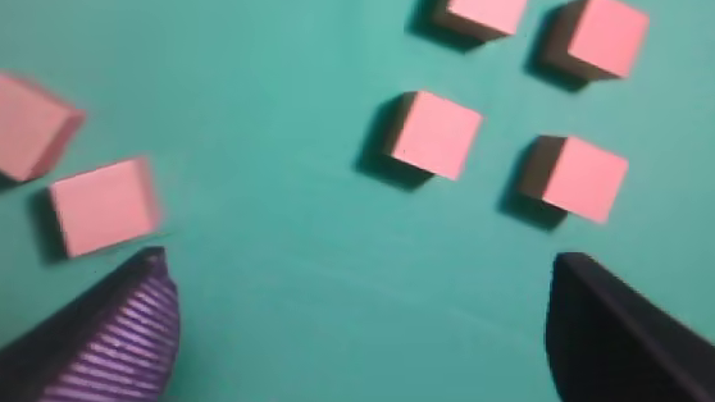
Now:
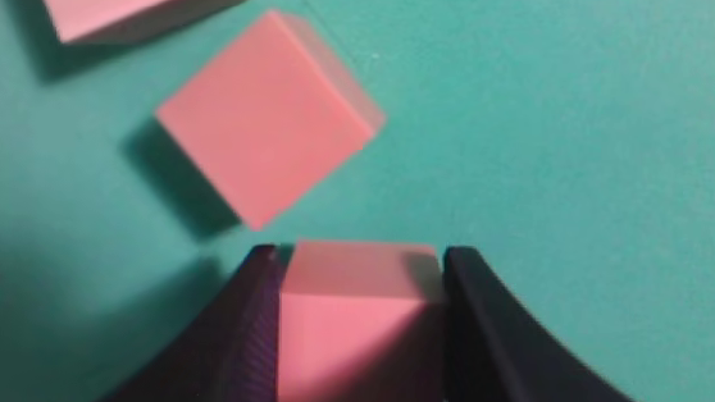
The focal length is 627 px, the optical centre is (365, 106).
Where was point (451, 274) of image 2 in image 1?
on the gripper
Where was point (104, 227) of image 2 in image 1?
out of view
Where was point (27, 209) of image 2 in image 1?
out of view
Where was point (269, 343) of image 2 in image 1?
on the gripper
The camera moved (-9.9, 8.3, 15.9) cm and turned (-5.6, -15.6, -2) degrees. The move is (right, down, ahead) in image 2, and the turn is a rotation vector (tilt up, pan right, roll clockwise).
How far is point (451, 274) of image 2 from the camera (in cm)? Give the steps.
Same point in image 1: it moves with the camera, so can't triangulate
Depth: about 10.5 cm
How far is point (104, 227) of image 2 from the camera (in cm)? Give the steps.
Same point in image 1: out of view, so can't triangulate
Depth: about 16.0 cm
